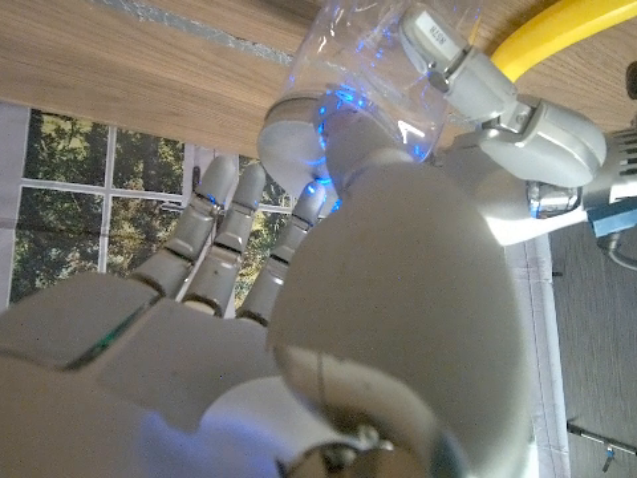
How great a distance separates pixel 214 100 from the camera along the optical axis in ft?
1.163

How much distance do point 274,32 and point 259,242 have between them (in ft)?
1.176

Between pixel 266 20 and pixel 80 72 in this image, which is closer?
pixel 266 20

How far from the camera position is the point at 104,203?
0.466 meters

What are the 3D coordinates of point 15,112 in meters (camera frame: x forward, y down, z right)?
(0.366, -0.157, -0.406)

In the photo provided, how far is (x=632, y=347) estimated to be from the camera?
105.0cm

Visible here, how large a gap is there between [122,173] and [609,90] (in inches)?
26.31

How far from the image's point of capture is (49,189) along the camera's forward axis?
1.429 feet

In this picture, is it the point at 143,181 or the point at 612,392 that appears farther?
the point at 612,392

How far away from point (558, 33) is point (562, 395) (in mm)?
867

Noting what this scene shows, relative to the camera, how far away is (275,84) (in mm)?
336

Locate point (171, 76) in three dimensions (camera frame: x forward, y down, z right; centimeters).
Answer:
(31.9, -16.6, -16.3)

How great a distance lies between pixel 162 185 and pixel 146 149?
0.075 metres

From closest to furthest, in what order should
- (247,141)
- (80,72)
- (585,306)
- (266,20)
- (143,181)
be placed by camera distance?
(266,20) → (80,72) → (247,141) → (143,181) → (585,306)

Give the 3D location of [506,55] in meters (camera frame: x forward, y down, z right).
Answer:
(0.297, -0.156, 0.171)

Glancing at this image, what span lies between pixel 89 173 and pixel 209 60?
0.322m

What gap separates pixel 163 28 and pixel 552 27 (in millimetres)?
335

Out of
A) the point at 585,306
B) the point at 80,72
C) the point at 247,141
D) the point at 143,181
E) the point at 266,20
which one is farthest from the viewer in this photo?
the point at 585,306

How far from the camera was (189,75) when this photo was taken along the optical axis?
31.8 centimetres

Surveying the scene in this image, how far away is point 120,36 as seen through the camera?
273mm

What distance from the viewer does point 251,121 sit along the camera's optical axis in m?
0.394

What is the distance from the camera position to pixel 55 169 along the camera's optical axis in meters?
0.443

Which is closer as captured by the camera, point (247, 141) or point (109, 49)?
point (109, 49)
